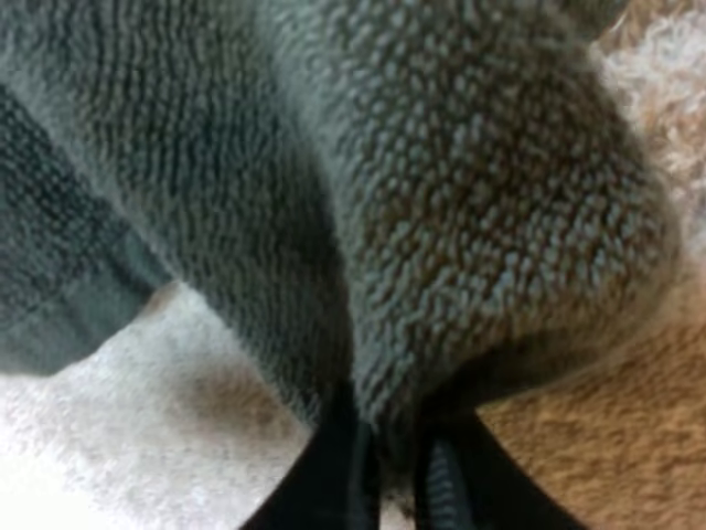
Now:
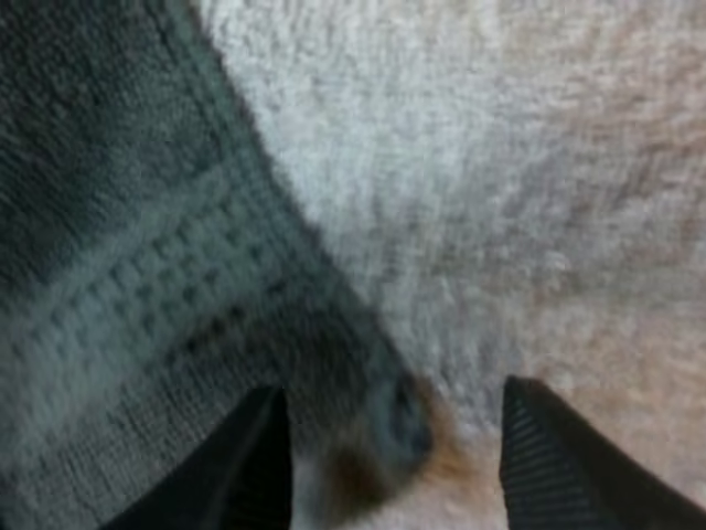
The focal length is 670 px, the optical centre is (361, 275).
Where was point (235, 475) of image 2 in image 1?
on the gripper
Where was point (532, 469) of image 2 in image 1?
on the gripper
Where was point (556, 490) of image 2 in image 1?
on the gripper
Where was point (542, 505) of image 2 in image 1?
on the gripper
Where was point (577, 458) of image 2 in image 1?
on the gripper
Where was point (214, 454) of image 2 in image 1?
on the gripper
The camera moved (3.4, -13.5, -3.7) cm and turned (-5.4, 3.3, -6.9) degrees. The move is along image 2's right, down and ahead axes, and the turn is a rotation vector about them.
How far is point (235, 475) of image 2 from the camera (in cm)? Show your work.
Same point in image 1: it moves with the camera, so can't triangulate
Estimated depth ≈ 9.0 cm
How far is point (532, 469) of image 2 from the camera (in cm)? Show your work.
Same point in image 1: it moves with the camera, so can't triangulate
Estimated depth ≈ 10.5 cm
